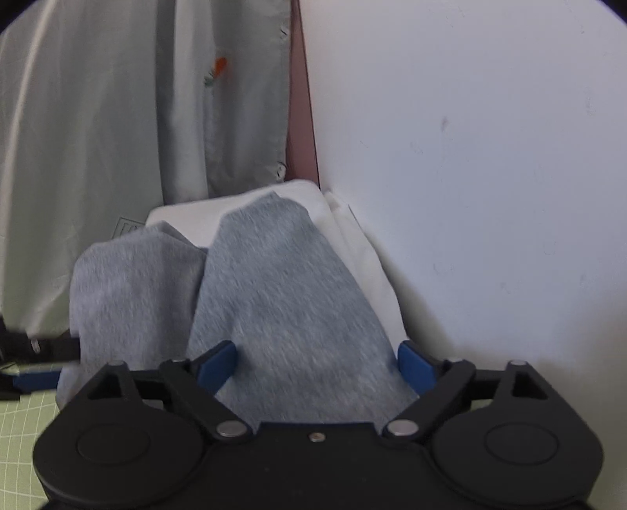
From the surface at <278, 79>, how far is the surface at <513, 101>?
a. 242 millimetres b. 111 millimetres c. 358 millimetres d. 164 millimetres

a

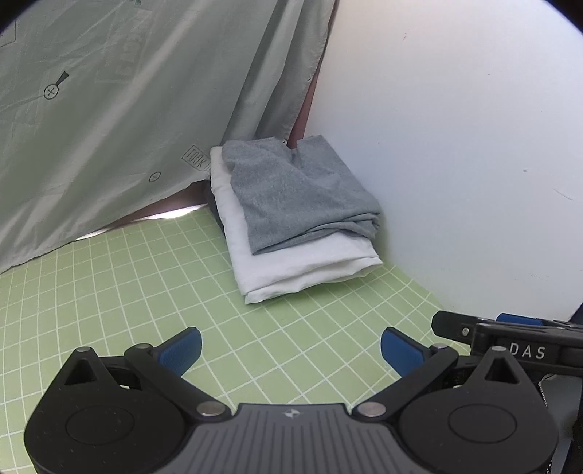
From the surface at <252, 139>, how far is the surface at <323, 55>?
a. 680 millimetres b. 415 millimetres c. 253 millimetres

c

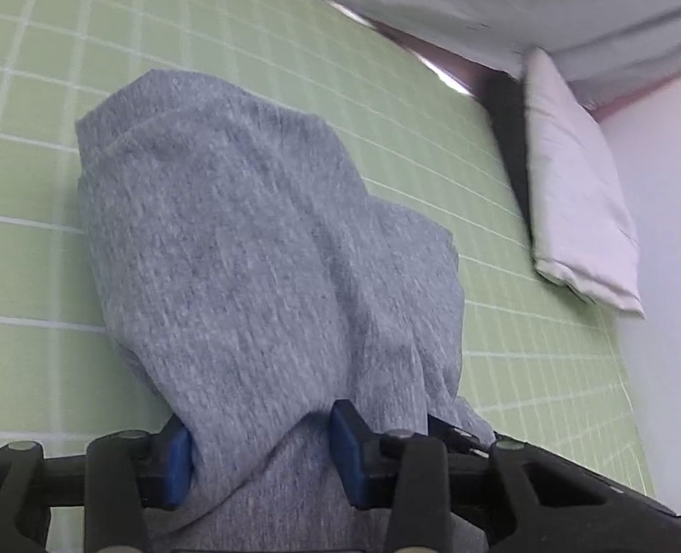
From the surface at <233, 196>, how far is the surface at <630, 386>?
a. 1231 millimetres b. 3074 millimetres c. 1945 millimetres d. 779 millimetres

d

